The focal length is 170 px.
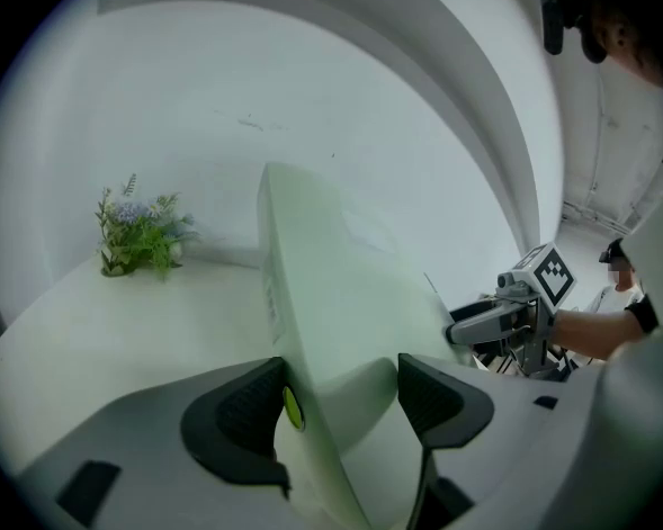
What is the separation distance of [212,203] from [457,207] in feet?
2.478

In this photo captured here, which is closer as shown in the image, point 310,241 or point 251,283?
point 310,241

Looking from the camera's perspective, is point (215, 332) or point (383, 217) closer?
point (215, 332)

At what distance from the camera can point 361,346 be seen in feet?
0.342

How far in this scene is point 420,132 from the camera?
0.369 m

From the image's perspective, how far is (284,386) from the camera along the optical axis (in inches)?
3.85

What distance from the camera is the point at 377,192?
0.406m

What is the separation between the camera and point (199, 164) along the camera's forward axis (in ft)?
0.830

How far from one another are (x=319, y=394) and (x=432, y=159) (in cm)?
60.1

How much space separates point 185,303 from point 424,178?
0.628 meters

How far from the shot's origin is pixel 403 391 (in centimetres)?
9.2

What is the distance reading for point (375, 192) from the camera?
0.404 m

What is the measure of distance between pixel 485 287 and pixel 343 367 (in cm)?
144.2

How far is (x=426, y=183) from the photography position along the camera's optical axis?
44.4 cm

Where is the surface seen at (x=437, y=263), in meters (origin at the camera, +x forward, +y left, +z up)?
(0.615, -0.426, 0.007)

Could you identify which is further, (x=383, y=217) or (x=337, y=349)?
(x=383, y=217)

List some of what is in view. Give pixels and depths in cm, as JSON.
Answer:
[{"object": "folder", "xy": [329, 311], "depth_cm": 10.8}]

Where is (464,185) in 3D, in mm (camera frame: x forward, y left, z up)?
(502, -491, 306)
